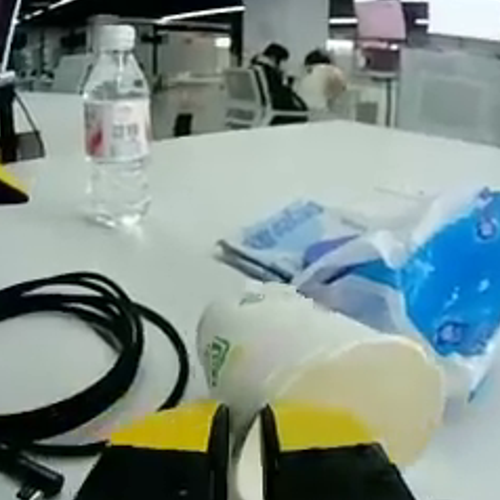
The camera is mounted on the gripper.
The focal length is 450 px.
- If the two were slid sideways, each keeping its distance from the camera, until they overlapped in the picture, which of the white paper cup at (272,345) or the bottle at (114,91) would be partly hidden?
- The bottle
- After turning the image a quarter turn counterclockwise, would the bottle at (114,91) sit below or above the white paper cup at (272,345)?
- Below
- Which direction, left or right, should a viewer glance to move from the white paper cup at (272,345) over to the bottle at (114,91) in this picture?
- Left
